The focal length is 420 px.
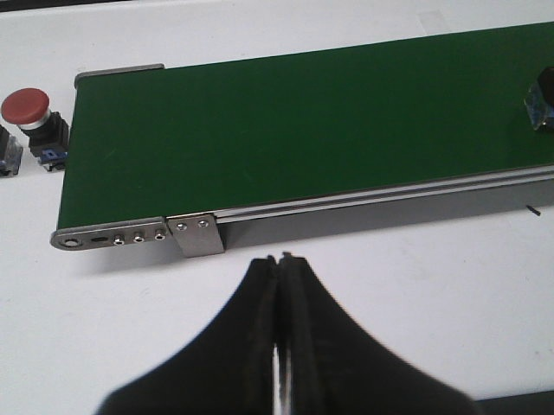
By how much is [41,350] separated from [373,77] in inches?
13.59

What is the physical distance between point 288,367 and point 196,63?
0.45 metres

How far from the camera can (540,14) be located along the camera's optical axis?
517mm

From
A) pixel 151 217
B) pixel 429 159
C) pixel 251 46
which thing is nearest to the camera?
pixel 151 217

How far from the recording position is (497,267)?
13.86 inches

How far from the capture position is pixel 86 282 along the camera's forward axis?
13.91 inches

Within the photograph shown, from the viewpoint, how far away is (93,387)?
0.31m

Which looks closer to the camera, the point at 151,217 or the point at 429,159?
the point at 151,217

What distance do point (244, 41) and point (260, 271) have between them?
1.457ft

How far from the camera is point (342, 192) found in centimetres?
31.1

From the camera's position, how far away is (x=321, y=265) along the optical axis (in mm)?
357

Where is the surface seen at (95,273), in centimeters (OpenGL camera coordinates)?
(-15.2, -7.2, -35.7)

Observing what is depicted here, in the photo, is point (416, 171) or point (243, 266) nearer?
point (416, 171)

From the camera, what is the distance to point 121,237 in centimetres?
30.5

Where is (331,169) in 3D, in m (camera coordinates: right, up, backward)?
(0.040, 0.015, -0.321)

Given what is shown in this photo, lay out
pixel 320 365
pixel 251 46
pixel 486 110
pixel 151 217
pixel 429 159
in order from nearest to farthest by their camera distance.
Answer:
pixel 320 365 → pixel 151 217 → pixel 429 159 → pixel 486 110 → pixel 251 46

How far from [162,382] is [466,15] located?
1.871ft

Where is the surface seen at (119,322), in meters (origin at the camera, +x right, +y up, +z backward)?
(-0.124, -0.105, -0.336)

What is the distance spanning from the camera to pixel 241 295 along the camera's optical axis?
92 millimetres

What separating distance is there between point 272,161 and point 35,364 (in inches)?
9.25

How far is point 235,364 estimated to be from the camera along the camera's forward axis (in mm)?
64

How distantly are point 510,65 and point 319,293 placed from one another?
14.44 inches

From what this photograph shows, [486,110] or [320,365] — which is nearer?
[320,365]
